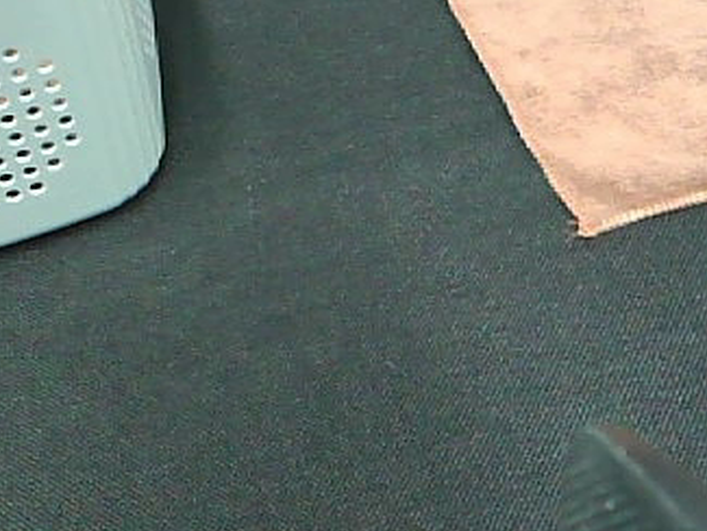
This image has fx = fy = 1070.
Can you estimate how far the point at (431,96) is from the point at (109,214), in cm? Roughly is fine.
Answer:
approximately 16 cm
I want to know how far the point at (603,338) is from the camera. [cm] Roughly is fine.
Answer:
approximately 42 cm
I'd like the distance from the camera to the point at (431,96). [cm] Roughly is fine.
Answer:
approximately 50 cm
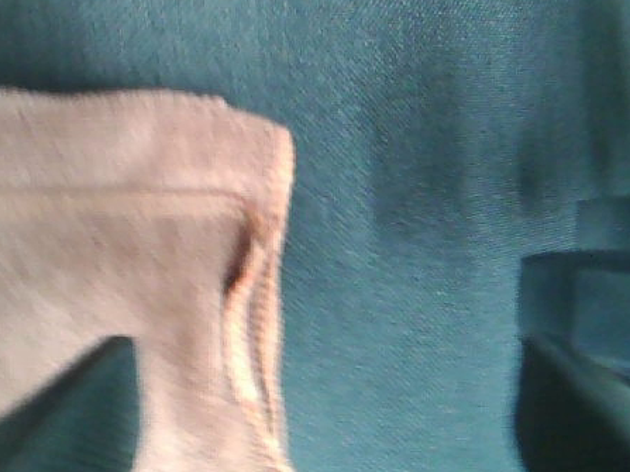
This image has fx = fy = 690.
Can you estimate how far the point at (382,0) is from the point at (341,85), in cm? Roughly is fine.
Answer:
approximately 3 cm
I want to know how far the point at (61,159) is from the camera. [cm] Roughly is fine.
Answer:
approximately 17 cm
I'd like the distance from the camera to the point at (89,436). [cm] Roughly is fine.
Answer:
approximately 10 cm
